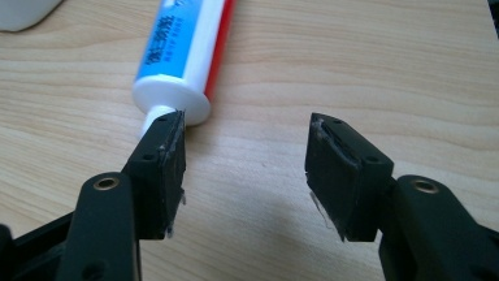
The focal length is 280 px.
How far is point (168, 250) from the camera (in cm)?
12.0
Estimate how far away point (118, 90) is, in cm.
16.4
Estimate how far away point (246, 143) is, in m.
0.145
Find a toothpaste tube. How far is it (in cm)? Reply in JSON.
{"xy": [191, 40], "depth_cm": 13.4}
